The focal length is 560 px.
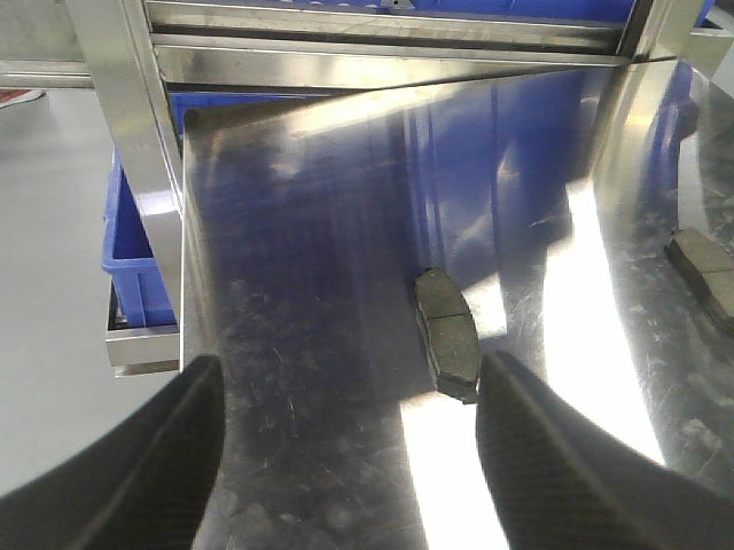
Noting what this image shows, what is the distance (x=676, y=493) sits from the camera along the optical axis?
7.2 cm

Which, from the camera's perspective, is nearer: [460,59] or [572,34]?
[460,59]

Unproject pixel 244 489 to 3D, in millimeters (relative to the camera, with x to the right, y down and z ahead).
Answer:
(-61, 137, 328)

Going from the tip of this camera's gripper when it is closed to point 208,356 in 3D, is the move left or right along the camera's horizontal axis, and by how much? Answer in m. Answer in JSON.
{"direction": "left", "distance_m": 0.030}

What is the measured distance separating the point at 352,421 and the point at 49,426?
89.1 cm

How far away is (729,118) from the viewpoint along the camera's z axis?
627mm

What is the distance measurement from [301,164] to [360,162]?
59mm

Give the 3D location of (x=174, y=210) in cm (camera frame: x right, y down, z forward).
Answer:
(-21.4, -4.9, 69.1)

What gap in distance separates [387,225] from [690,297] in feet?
0.79

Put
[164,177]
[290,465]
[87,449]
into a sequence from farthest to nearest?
[164,177] > [290,465] > [87,449]

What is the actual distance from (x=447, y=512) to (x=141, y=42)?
1.609 feet

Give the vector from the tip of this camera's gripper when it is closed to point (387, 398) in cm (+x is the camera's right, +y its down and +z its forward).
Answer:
(2.3, 6.6, 25.0)

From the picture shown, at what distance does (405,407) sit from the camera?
366 millimetres

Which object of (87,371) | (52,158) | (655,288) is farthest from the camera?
(52,158)

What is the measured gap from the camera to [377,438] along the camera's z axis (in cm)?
35.1

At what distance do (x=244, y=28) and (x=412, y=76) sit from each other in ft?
0.64

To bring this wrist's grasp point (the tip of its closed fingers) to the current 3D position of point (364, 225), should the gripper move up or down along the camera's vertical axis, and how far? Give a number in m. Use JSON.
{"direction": "up", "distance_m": 0.052}

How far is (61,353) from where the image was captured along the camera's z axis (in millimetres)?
1135

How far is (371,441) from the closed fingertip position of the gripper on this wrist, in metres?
0.24

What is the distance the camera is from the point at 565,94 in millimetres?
659

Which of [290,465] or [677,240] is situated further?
[677,240]

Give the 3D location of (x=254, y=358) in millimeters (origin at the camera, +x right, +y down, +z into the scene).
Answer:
(-67, 74, 393)

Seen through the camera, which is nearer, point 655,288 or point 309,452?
point 309,452

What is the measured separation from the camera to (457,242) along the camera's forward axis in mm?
477

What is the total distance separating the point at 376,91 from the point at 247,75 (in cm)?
14.8

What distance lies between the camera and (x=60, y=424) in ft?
3.40

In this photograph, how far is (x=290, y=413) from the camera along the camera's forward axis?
0.36 metres
